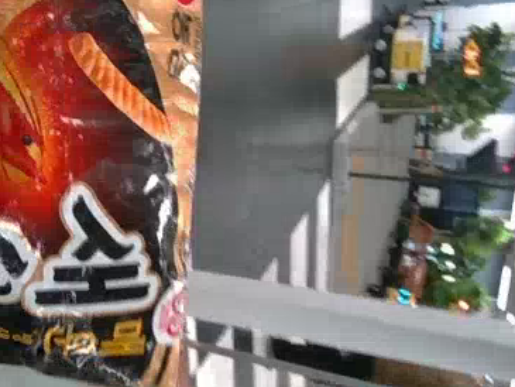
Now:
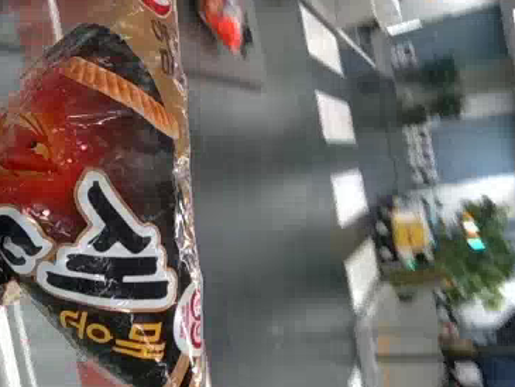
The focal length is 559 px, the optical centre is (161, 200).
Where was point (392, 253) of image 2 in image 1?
[386, 73]
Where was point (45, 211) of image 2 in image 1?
moved
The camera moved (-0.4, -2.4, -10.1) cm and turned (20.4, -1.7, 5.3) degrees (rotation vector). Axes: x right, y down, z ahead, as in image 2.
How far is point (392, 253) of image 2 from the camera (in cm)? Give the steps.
Same point in image 1: (386, 73)
Lens distortion: small
With the camera's turn undone = (386, 73) rotated by (-20.4, 1.7, -5.3) degrees = (397, 253)
Disparity in x = 397 − 392 = 5 px, too small to triangulate
Depth ≈ 653.7 cm
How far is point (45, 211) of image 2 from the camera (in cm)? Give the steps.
Same point in image 1: it moved, so can't triangulate
Depth ≈ 14.8 cm
